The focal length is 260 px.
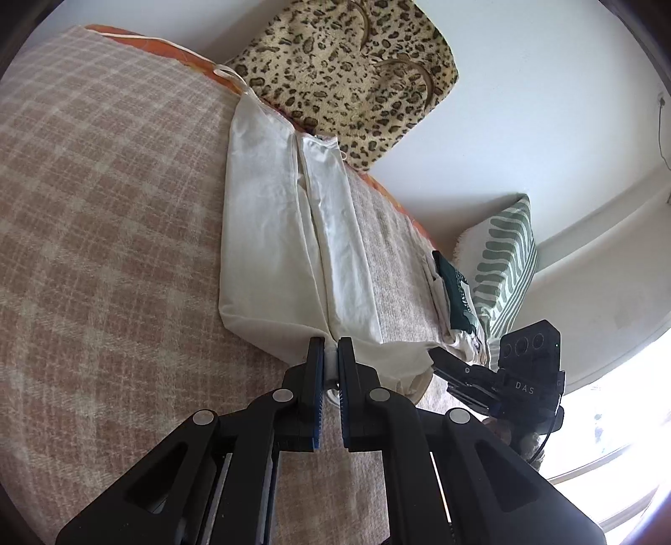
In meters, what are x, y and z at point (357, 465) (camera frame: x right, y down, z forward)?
(0.024, 0.165, 0.182)

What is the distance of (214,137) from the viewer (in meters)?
0.231

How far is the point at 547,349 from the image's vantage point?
0.186 meters

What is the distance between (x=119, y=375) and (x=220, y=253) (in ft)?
0.384

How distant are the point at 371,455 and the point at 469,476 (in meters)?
0.194

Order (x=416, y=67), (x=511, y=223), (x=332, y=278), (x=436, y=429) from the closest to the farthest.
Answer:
(x=436, y=429) → (x=332, y=278) → (x=416, y=67) → (x=511, y=223)

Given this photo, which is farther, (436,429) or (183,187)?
(183,187)

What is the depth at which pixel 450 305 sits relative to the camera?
45.3 cm

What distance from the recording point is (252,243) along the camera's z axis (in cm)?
20.7

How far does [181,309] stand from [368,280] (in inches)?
8.76

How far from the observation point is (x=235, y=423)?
7.0cm

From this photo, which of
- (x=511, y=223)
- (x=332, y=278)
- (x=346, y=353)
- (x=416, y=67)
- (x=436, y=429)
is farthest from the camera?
(x=511, y=223)

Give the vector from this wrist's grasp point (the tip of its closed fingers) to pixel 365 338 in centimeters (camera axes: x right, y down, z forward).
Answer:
(3.6, 2.8, 13.0)

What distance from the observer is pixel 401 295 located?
390mm

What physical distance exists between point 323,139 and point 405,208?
18.22 inches

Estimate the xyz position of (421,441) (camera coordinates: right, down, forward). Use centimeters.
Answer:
(2.6, 4.7, 6.0)

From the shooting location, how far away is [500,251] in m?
0.780

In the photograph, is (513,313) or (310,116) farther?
(513,313)

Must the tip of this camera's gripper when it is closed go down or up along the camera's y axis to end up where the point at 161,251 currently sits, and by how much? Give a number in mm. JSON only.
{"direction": "up", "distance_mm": 52}

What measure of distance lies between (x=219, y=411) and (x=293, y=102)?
460 mm

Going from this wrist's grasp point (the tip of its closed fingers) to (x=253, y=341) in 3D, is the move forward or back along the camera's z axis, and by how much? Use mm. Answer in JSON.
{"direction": "forward", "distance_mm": 31}

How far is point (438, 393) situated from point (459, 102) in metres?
0.647

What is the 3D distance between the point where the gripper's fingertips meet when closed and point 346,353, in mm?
22

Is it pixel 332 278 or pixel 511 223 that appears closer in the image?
pixel 332 278

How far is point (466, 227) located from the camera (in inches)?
35.13

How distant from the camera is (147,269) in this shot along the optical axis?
0.441 feet

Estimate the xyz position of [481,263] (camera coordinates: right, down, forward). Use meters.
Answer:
(0.544, -0.052, 0.817)
